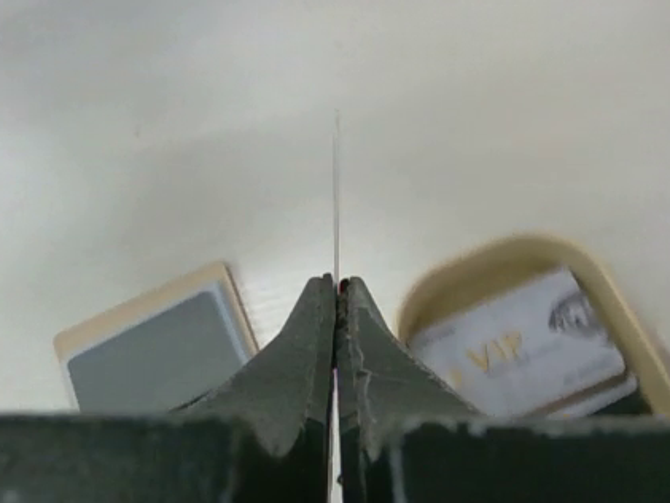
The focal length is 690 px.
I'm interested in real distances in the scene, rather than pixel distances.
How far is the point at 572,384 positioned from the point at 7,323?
12.00 inches

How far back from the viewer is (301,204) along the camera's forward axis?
39.0 cm

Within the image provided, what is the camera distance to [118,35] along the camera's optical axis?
1.507 feet

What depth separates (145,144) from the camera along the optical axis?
16.67 inches

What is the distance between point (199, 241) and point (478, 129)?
0.171 m

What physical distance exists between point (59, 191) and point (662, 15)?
378 mm

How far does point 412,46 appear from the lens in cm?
41.6

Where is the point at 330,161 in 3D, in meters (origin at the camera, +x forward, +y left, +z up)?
(0.396, 0.003, 0.052)

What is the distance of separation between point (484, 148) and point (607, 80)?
82mm

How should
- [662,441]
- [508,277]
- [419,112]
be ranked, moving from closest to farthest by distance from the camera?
[662,441] < [508,277] < [419,112]

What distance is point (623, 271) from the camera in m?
0.345

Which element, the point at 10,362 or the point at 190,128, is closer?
the point at 10,362

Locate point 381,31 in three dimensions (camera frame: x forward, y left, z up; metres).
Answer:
(0.424, -0.029, 0.139)

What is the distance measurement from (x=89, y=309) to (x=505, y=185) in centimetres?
24.1

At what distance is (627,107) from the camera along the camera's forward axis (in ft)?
1.238

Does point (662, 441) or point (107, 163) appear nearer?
point (662, 441)

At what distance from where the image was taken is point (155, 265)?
15.41 inches

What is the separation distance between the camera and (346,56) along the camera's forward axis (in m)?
0.422

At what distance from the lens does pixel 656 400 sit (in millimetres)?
302

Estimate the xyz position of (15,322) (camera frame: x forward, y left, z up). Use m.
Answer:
(0.393, 0.181, -0.040)

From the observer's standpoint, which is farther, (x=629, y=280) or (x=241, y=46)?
(x=241, y=46)

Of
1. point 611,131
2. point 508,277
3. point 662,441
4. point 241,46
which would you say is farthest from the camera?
point 241,46

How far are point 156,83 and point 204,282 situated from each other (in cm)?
14.5
